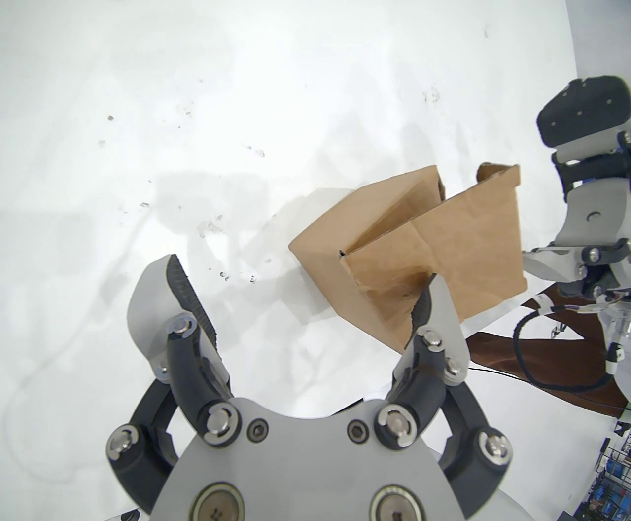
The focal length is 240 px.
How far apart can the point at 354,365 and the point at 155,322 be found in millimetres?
198

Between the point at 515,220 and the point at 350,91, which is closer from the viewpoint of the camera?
the point at 515,220

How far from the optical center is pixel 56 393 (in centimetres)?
13.6

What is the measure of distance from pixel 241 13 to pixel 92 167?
142 mm

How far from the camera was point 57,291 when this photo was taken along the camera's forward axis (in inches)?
5.15

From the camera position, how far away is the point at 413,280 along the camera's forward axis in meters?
0.119

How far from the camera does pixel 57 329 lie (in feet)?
0.436

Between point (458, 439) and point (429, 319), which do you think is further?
point (429, 319)

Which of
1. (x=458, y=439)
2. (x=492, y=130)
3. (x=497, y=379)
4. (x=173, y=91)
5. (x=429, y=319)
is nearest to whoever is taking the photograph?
(x=458, y=439)

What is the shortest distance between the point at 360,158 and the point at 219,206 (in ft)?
0.408

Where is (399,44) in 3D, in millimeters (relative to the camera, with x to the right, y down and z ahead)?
(85, -202, 202)

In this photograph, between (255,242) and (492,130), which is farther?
(492,130)

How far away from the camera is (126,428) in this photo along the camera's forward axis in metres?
0.068

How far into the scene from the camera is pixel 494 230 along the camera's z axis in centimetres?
11.5

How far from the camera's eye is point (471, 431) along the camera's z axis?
2.58 inches

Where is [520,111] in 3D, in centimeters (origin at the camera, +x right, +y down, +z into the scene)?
(28.5, -20.6, 28.9)

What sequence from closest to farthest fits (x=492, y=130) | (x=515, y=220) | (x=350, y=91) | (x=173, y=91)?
(x=515, y=220), (x=173, y=91), (x=350, y=91), (x=492, y=130)

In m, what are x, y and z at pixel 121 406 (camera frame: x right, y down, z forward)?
(-0.126, 0.095, 0.152)

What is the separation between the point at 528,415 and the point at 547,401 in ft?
1.459

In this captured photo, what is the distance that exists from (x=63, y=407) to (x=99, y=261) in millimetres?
99

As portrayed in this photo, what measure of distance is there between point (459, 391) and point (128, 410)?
199mm

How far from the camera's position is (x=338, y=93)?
185mm

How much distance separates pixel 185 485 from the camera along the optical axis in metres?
0.047
